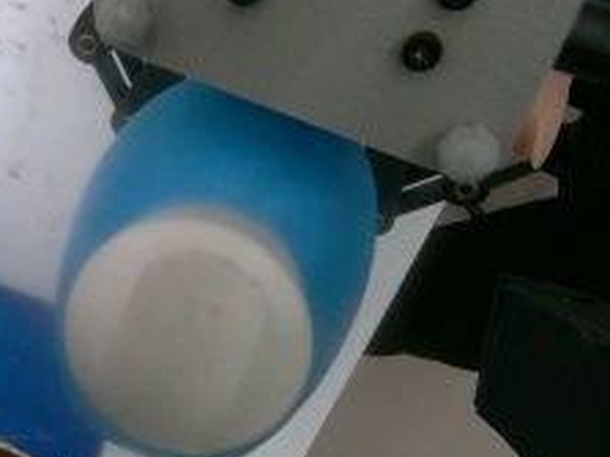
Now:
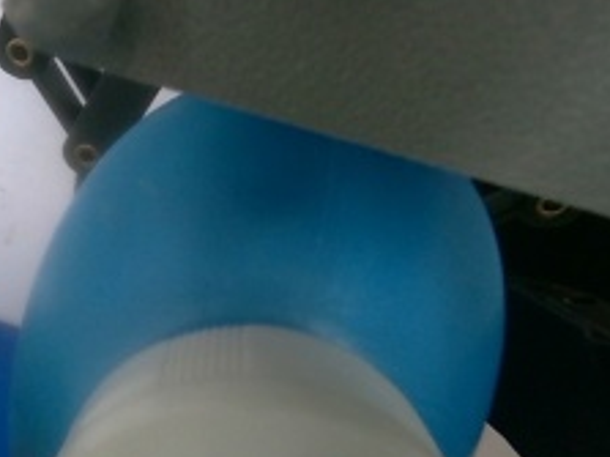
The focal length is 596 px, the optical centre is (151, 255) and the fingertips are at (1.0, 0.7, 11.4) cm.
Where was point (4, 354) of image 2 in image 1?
[44, 331]
